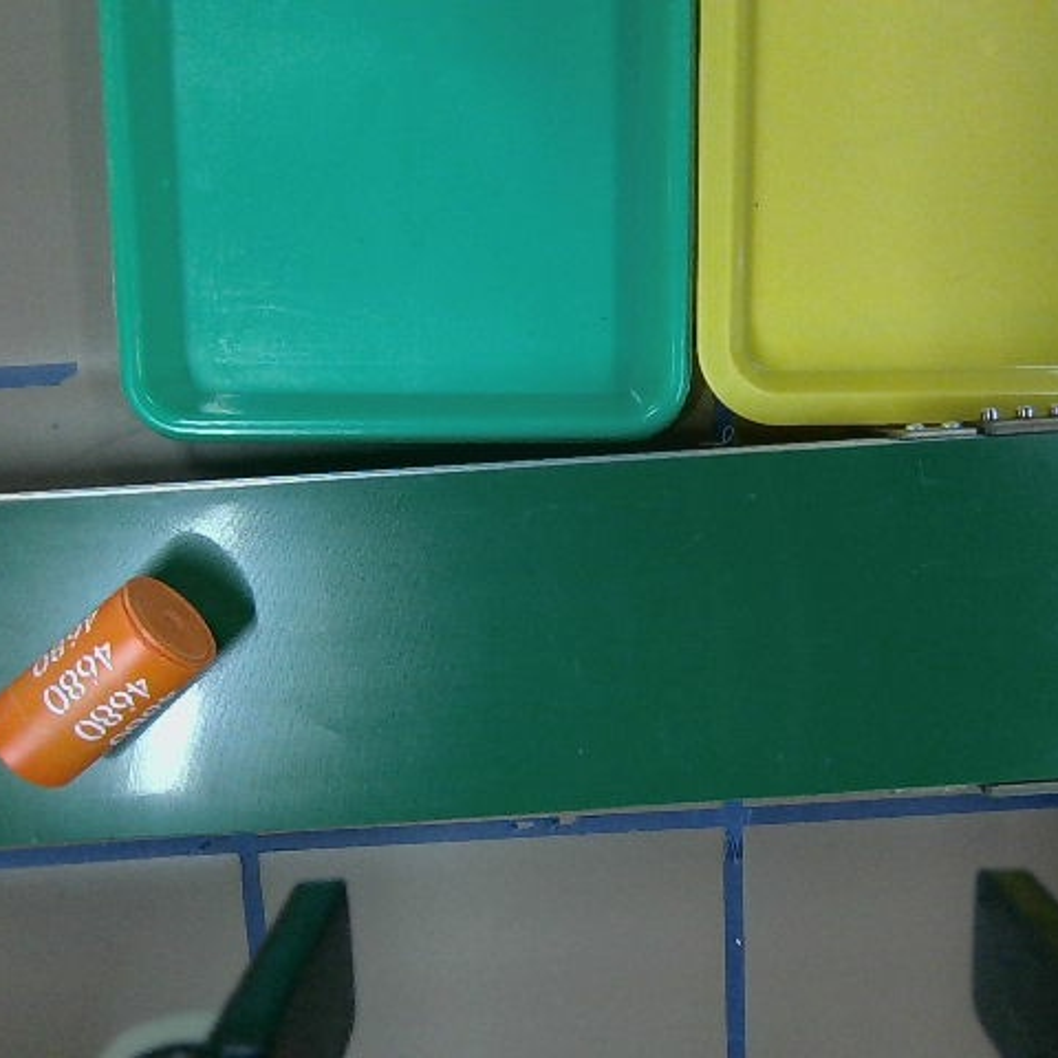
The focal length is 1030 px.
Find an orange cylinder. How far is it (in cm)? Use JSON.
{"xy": [142, 644], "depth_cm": 40.1}
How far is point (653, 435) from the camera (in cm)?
46.1
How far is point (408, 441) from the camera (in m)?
0.458
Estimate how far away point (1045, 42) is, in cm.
45.4
